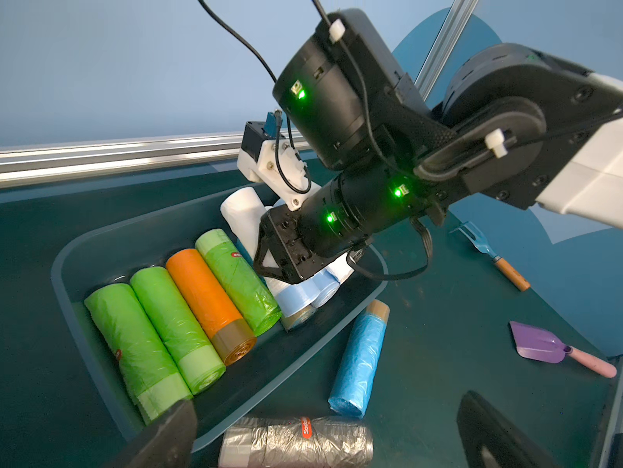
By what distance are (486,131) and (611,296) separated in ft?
2.159

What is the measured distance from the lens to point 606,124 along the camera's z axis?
0.358 ft

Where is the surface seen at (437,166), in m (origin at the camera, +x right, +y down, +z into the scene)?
(0.068, -0.033, 0.140)

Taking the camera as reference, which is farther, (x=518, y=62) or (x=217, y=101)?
(x=217, y=101)

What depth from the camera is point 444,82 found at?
0.651m

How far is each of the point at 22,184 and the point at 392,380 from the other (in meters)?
0.519

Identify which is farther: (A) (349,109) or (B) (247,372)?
(B) (247,372)

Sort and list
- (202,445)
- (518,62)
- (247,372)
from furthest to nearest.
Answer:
(247,372), (202,445), (518,62)

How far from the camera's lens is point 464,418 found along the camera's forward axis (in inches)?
3.21

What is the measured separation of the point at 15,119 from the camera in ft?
1.099

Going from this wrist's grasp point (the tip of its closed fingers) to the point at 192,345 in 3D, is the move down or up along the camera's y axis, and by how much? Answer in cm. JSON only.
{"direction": "down", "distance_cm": 5.3}

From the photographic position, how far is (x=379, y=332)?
1.132 feet

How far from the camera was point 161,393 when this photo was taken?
0.240 m

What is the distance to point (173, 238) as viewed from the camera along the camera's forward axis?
0.363 m

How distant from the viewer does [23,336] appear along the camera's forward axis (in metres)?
0.275

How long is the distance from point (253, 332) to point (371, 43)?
0.918ft

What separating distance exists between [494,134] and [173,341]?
0.314 meters

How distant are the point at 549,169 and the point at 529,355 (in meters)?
0.464

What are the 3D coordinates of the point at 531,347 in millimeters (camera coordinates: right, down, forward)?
(391, 188, 433)

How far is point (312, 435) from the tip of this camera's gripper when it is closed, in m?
0.206

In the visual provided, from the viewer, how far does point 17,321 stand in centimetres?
28.2

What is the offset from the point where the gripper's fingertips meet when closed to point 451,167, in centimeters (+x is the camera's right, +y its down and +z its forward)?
(7.0, -8.9, 4.5)

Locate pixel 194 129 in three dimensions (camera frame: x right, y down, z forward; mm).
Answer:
(-194, -160, 455)

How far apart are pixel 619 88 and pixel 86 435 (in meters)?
0.430

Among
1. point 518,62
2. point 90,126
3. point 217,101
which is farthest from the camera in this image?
point 217,101

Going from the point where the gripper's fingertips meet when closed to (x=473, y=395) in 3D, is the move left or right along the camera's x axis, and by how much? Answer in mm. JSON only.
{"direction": "right", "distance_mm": 52}

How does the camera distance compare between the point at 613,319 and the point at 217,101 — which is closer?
the point at 217,101
